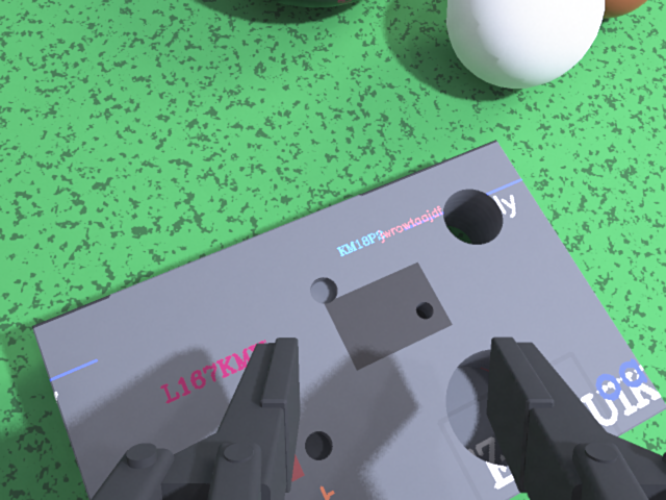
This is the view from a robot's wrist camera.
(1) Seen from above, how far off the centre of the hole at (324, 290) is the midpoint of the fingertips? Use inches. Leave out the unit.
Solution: 1.3
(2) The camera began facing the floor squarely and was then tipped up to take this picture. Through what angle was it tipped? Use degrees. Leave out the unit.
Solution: 22
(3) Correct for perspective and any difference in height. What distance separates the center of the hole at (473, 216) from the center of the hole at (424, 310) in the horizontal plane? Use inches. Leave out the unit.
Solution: 1.4
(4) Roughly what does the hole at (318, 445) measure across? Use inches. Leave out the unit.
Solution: 0.3
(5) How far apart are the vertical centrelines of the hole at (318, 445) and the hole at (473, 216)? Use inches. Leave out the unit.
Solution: 3.4
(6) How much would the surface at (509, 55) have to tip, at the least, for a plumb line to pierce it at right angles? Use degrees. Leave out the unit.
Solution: 77
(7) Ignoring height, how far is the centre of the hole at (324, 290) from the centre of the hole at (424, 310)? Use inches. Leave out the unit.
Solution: 1.2
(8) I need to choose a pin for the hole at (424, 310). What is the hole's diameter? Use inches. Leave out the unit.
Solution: 0.2
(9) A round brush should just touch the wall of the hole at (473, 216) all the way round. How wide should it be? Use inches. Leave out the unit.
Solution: 0.8
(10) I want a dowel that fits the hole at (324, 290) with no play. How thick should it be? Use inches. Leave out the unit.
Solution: 0.3
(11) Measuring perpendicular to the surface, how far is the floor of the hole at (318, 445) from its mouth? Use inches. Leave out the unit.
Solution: 0.3
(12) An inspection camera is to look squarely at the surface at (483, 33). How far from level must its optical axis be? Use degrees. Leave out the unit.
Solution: 14
